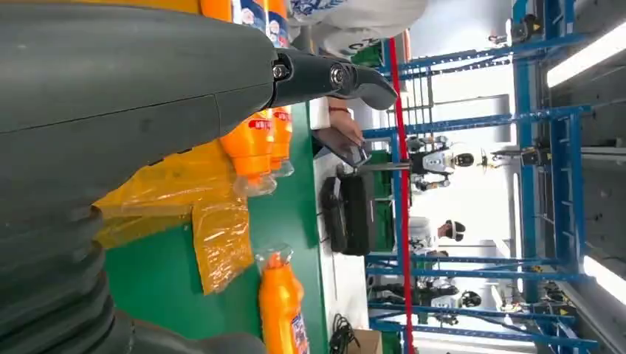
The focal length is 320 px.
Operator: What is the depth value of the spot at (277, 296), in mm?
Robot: about 492 millimetres
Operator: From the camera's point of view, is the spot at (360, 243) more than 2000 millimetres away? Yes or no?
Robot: no
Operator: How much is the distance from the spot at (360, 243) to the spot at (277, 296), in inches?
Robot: about 19.3 inches
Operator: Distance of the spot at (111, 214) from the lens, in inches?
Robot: about 11.3 inches
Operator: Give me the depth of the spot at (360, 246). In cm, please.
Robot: about 94.5 centimetres
